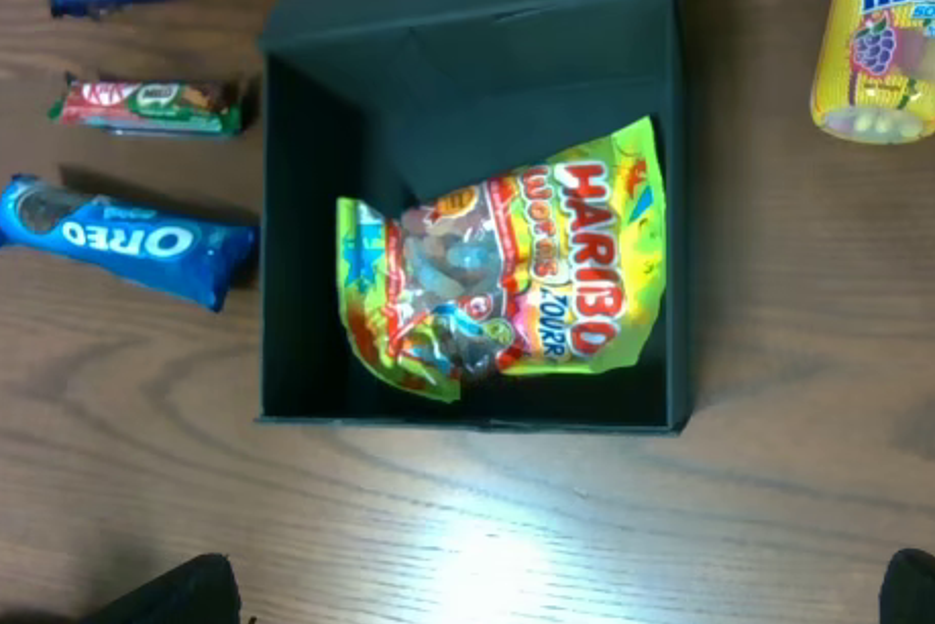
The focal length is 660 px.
Suppose the gripper slides to the right. Is it moving toward the blue Oreo packet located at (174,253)?
(1) No
(2) Yes

1

Would the fingertips end up beyond the blue Oreo packet if the gripper moved forward exactly 40 centimetres?
(1) No
(2) Yes

2

